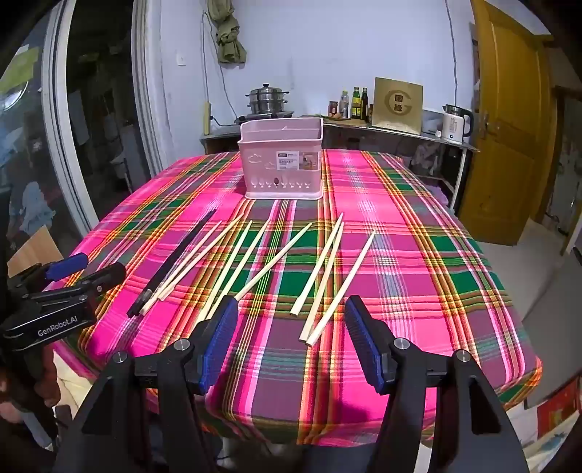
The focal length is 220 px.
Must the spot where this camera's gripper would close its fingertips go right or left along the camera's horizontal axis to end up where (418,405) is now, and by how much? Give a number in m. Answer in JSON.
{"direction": "right", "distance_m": 0.037}

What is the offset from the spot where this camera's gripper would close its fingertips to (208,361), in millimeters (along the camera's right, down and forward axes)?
(-31, 7, -58)

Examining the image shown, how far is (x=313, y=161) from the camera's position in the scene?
1.170 feet

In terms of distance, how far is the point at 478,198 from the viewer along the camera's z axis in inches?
44.81

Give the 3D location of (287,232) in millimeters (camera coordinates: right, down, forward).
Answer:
(-3, -17, 317)

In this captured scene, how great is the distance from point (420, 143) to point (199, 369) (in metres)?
1.64

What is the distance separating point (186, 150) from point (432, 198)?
1.40m

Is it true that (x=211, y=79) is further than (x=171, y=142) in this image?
Yes

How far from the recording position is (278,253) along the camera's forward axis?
282 millimetres

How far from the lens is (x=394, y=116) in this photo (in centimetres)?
102.5

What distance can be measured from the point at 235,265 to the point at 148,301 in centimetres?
12.0

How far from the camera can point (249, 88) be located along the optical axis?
1494 mm

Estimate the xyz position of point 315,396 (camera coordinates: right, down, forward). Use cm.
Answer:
(2.0, 11.7, 14.3)

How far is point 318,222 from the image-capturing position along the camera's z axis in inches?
12.98

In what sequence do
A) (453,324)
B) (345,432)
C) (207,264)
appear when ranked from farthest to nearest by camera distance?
1. (207,264)
2. (453,324)
3. (345,432)

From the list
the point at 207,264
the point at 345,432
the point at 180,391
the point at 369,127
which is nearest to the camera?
the point at 180,391

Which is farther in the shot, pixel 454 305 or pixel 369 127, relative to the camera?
pixel 369 127

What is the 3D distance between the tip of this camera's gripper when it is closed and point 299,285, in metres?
0.11

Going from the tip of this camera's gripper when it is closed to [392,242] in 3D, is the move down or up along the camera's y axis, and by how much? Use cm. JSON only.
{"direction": "up", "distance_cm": 3.8}

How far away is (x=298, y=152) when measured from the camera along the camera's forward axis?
35.0 centimetres

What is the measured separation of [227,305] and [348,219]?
10.50 inches

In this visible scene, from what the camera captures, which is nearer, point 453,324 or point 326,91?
point 453,324

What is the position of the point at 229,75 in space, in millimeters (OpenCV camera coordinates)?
(-508, -1415, 1441)

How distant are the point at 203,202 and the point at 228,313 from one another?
362 mm

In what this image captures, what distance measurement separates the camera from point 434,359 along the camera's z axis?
0.219ft

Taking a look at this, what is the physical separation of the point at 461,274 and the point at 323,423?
237 mm

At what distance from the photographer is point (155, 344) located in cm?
17.8
